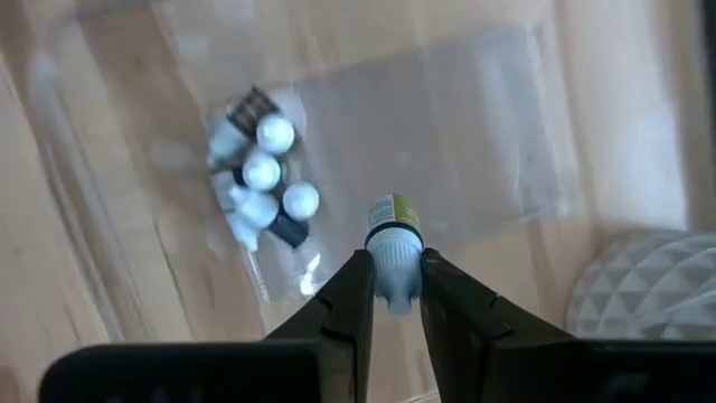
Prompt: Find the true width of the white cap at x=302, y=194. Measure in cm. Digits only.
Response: 1.9

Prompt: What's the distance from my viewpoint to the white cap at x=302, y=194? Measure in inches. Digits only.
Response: 7.6

